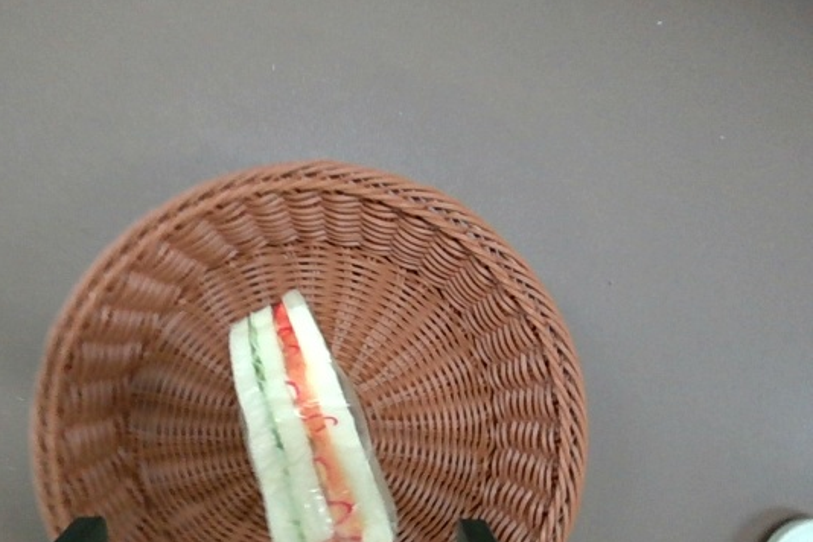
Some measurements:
To place the sandwich at the basket at (143, 303), the robot would have to move it horizontally to the left in the image.
In this shot, the vertical image direction of the sandwich with respect to the basket at (143, 303) is down.
